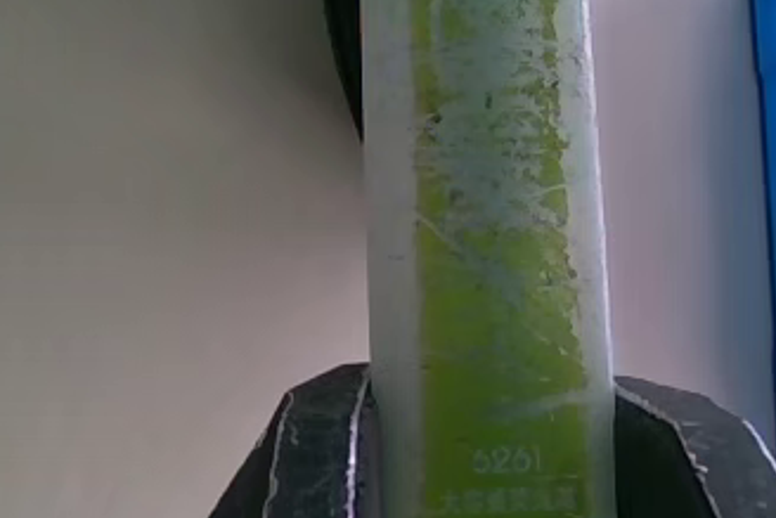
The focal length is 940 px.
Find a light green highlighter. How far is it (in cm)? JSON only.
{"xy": [486, 228], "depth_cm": 9.1}
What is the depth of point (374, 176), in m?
0.10
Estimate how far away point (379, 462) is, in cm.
8.9
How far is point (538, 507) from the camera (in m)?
0.09
